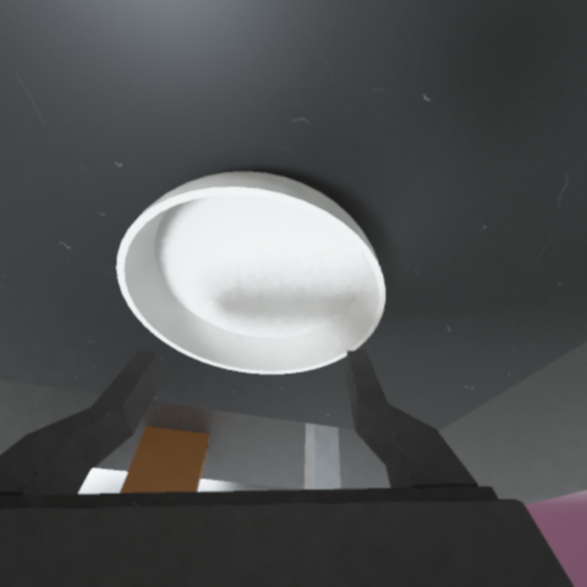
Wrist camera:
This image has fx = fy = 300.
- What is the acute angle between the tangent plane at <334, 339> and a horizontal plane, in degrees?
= 79
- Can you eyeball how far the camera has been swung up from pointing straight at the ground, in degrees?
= 46
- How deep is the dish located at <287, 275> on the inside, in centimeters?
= 2
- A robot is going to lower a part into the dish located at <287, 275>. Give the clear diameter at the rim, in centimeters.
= 10
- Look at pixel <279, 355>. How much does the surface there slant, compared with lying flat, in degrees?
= 80
